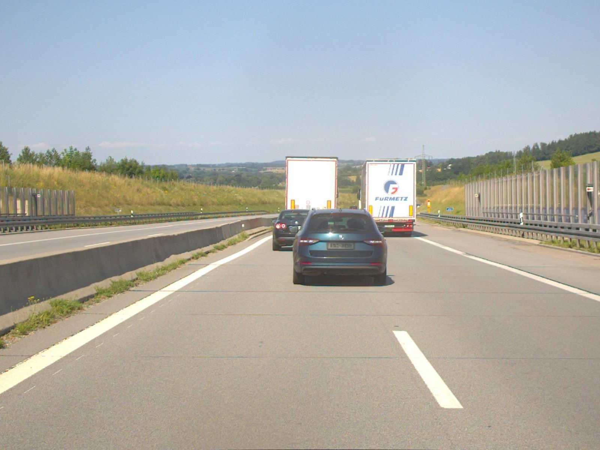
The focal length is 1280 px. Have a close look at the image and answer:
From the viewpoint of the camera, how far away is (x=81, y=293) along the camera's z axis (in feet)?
63.2

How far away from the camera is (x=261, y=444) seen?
8160 millimetres

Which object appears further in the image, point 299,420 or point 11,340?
point 11,340

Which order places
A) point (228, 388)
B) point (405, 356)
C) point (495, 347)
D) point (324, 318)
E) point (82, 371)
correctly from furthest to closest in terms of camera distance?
point (324, 318)
point (495, 347)
point (405, 356)
point (82, 371)
point (228, 388)

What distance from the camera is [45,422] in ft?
29.5

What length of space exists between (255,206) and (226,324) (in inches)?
1774

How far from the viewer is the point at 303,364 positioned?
1225 cm

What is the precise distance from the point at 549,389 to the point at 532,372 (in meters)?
1.16

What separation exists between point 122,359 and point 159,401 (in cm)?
269

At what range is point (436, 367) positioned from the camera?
12133 mm

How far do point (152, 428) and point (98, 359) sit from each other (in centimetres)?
386

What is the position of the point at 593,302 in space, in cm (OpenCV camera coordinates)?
(465, 122, 2027)

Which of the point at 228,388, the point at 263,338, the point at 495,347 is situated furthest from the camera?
the point at 263,338

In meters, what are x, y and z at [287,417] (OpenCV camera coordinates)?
(-0.09, 1.36, 9.16)

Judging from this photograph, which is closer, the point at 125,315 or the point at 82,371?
the point at 82,371

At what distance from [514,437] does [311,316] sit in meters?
9.19

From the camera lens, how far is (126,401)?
1004cm

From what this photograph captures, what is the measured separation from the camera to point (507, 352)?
44.0ft

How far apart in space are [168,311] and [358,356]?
591cm

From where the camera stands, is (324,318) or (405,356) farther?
(324,318)

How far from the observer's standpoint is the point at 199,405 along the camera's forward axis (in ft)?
31.9

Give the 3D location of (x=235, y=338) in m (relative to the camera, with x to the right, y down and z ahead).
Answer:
(-0.73, 1.28, 14.62)

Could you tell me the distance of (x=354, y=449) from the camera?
26.2 ft
